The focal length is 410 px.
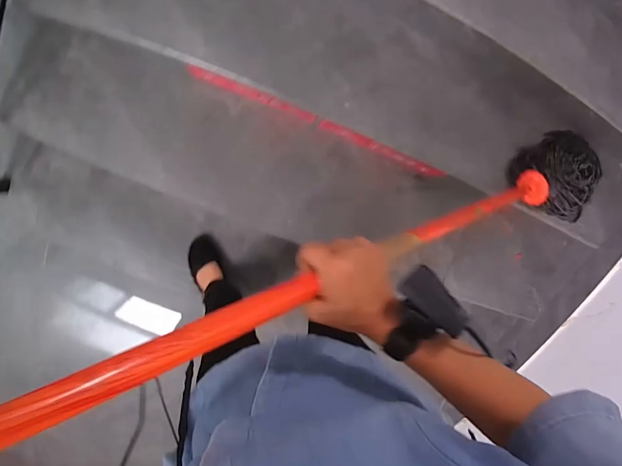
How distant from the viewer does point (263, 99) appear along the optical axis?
871mm

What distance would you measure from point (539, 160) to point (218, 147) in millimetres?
748

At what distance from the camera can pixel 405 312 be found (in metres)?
0.349

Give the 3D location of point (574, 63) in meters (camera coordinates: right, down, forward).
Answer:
(0.579, -0.398, 0.734)

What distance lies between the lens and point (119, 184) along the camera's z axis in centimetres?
97.2

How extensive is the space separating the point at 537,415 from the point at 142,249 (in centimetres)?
107.7

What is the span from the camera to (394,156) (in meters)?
0.901

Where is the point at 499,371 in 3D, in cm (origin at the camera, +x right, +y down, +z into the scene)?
(16.6, 12.9, 32.9)

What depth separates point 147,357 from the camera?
0.262 meters

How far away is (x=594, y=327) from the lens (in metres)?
0.863

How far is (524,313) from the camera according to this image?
1.067 metres

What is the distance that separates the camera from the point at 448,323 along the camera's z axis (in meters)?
0.336

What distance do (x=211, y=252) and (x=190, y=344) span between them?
2.697 ft

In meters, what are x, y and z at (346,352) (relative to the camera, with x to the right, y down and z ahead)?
(0.043, 0.156, 0.523)

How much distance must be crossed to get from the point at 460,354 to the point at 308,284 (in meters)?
0.151

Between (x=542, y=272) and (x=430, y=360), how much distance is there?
91.6cm

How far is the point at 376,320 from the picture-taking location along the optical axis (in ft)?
1.203
